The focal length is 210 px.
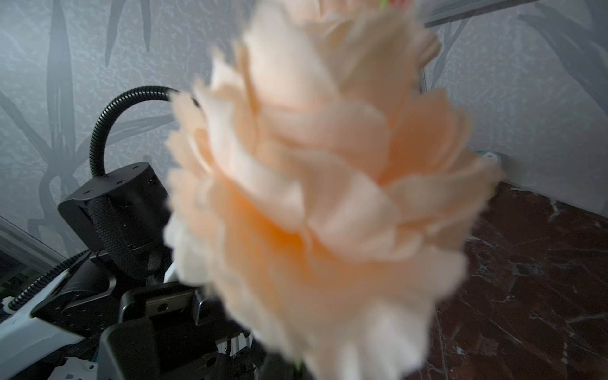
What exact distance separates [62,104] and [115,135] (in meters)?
0.09

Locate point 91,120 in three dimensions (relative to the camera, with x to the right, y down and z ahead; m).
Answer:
(-0.424, -0.137, 0.439)

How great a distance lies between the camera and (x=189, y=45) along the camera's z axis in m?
0.44

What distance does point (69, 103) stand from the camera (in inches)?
16.47

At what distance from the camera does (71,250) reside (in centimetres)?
52.4

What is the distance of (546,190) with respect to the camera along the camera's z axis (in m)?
0.47

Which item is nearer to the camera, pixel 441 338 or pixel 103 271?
pixel 103 271

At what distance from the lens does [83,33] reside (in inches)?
15.22

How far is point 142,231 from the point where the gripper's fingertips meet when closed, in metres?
0.16

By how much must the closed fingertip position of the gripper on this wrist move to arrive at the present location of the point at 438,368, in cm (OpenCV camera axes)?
(23.4, 22.3, 25.7)

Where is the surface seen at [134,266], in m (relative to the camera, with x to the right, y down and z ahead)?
(-0.139, 0.060, 0.183)

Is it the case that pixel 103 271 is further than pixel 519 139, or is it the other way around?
pixel 519 139

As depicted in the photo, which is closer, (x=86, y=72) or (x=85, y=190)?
(x=85, y=190)

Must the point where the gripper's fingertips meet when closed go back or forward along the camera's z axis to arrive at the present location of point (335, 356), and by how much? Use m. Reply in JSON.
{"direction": "back", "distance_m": 0.031}

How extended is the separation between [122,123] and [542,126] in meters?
0.87

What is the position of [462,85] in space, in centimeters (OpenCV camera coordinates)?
(40.7, -24.4, 52.5)

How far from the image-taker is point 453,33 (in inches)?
18.85

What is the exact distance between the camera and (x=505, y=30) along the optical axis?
0.40 m

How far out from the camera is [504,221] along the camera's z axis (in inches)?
18.47

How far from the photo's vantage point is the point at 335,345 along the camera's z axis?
65 millimetres

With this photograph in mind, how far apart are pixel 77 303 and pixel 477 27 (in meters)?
0.74

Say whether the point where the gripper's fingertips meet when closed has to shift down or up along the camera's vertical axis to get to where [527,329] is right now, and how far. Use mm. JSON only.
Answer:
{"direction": "down", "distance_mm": 154}

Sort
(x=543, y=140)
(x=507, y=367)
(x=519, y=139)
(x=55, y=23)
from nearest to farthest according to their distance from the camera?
(x=507, y=367) → (x=55, y=23) → (x=543, y=140) → (x=519, y=139)

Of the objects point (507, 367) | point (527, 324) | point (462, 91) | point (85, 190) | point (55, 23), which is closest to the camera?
point (85, 190)

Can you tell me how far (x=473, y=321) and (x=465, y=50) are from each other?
0.52 m

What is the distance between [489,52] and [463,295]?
1.516 feet
